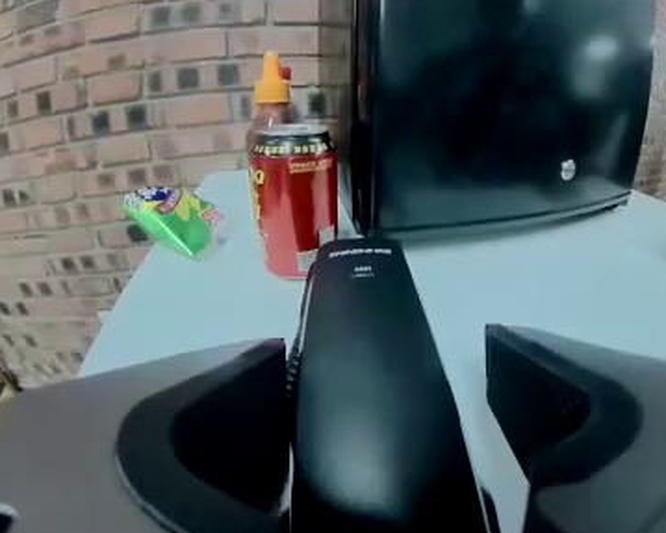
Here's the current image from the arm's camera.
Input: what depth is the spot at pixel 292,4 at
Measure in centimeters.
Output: I'd estimate 37.9 centimeters.
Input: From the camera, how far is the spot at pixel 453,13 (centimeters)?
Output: 13.5 centimeters from the camera.
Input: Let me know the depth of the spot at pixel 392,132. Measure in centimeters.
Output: I'd say 18.5 centimeters.
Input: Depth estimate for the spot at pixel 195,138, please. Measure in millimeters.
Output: Close to 492 millimeters.
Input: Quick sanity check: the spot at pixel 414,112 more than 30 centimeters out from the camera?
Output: no
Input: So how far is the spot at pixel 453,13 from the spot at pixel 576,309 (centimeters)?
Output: Roughly 24.6 centimeters.
